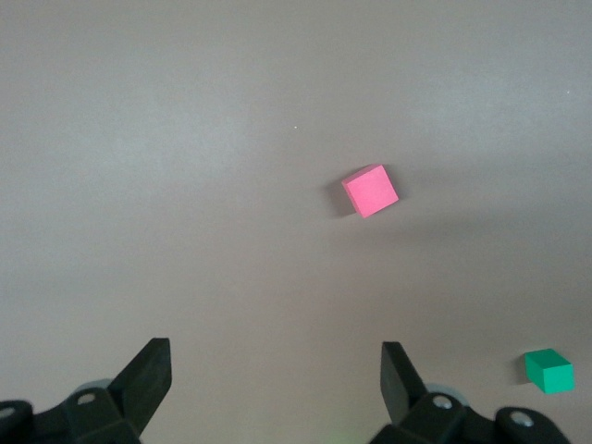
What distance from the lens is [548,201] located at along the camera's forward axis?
23.28 inches

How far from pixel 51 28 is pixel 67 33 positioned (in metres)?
0.025

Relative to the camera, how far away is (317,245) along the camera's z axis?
0.605 m

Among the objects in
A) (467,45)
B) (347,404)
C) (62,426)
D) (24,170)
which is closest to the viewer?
(62,426)

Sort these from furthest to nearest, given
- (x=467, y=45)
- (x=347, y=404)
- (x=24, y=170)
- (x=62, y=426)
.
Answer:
(x=347, y=404) > (x=24, y=170) > (x=467, y=45) > (x=62, y=426)

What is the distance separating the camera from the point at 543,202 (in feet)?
1.941

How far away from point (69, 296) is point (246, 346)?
0.321m

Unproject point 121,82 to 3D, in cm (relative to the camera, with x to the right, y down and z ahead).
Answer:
(-27.6, -22.3, 55.5)

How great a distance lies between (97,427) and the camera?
8.9 cm

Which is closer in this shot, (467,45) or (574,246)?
(467,45)

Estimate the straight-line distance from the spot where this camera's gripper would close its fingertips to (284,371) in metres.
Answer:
0.525

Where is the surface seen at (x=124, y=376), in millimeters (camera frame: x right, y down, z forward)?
(-58, 50, 118)

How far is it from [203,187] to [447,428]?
54.2 centimetres

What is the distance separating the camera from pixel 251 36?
21.35 inches

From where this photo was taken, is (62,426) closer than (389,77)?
Yes

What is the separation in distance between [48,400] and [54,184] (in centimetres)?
40.4

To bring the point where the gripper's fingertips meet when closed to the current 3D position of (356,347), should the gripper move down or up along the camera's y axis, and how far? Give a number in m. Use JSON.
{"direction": "down", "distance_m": 0.155}

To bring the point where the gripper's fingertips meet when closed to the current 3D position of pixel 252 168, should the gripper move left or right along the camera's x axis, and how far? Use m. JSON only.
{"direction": "left", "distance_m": 0.064}

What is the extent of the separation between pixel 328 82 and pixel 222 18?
0.187 metres

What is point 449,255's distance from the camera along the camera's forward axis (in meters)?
0.609

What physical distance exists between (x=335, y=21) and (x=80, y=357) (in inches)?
28.16

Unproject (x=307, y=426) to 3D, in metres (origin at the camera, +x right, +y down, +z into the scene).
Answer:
(0.016, 0.378, 0.671)

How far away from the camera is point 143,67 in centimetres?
55.0

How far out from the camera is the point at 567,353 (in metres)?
0.644

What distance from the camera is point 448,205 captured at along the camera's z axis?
59.3cm

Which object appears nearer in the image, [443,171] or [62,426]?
[62,426]

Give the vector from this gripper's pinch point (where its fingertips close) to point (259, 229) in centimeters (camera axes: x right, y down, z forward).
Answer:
(-5.5, -5.6, 43.5)
